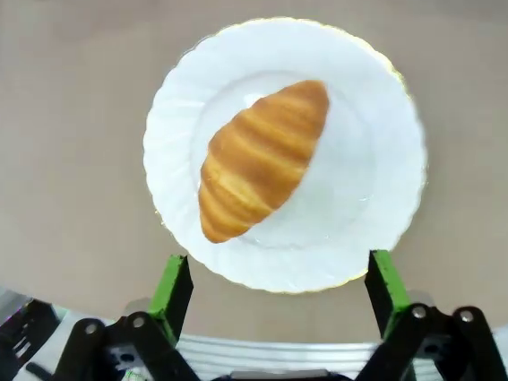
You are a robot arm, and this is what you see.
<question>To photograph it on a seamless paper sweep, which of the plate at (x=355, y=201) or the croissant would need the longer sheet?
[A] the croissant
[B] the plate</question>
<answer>[B] the plate</answer>
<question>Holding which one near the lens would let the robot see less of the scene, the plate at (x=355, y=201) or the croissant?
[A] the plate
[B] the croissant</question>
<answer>[A] the plate</answer>
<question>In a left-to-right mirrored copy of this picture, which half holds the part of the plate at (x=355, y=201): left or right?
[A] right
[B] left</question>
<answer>[B] left</answer>
